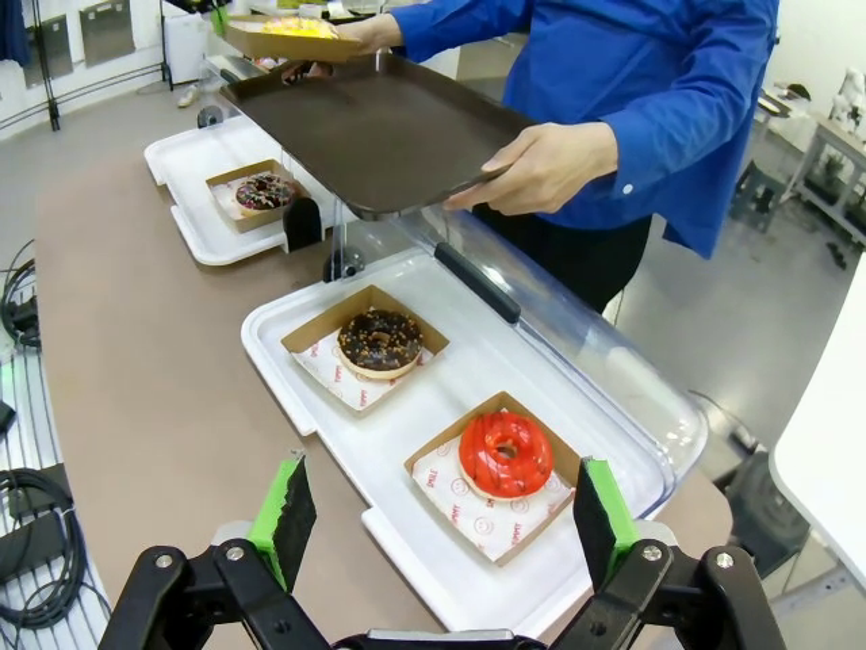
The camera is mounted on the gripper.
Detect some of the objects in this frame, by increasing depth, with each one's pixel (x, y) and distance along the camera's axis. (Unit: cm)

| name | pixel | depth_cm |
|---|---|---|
| red frosted donut | [505, 455] | 45.7 |
| yellow food | [291, 25] | 47.4 |
| chocolate frosted donut | [376, 344] | 53.9 |
| white table | [817, 461] | 54.4 |
| white plastic tray | [486, 356] | 57.5 |
| chocolate frosted donut | [264, 191] | 69.8 |
| white plastic tray | [184, 161] | 80.6 |

